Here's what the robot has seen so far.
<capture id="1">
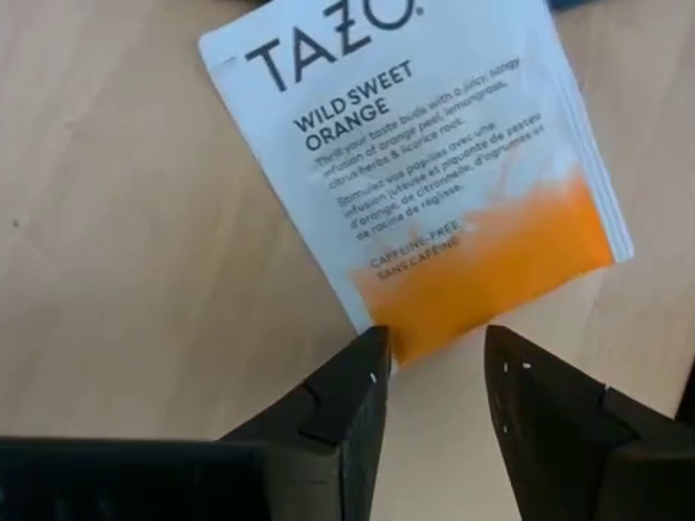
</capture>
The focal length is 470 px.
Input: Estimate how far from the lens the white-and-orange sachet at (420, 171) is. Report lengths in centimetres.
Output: approximately 10 cm
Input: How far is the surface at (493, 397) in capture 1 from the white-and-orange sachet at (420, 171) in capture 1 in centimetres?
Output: approximately 5 cm
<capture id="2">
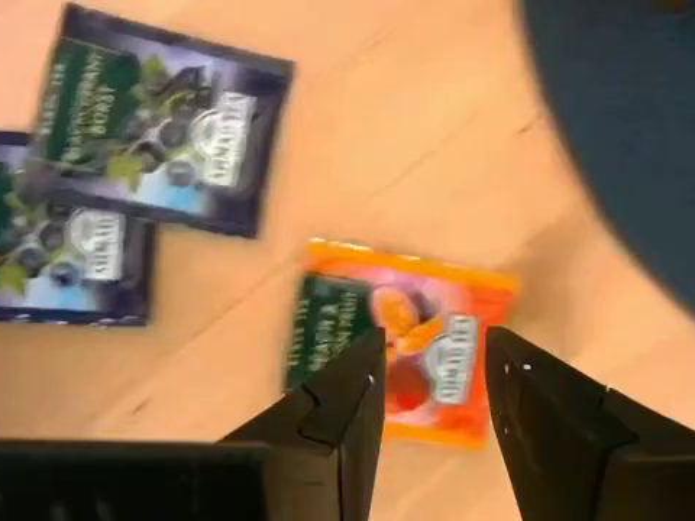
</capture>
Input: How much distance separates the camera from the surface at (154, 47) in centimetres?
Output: approximately 16 cm
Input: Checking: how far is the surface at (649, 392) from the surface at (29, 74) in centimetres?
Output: approximately 25 cm
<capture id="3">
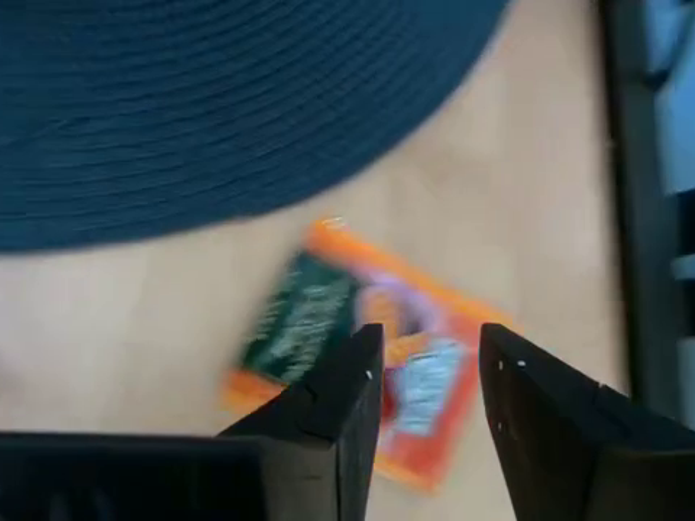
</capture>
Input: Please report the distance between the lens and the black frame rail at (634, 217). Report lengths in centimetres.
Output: approximately 18 cm
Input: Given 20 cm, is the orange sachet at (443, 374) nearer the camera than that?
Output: yes
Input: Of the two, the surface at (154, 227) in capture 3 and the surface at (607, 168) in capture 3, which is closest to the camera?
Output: the surface at (154, 227) in capture 3
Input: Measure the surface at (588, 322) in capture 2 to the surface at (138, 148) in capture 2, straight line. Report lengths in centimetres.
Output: approximately 17 cm
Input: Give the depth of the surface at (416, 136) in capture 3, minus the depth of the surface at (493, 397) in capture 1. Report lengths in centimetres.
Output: 8 cm
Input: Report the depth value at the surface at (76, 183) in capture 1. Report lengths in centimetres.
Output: approximately 9 cm
